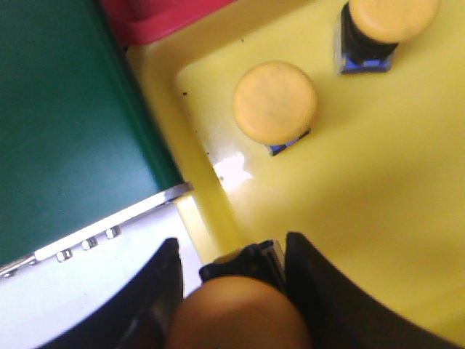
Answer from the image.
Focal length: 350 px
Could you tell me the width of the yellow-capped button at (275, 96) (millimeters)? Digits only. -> 38
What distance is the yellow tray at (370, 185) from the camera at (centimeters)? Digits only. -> 23
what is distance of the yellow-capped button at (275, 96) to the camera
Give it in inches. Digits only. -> 6
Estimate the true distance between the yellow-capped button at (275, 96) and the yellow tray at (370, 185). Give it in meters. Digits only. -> 0.10
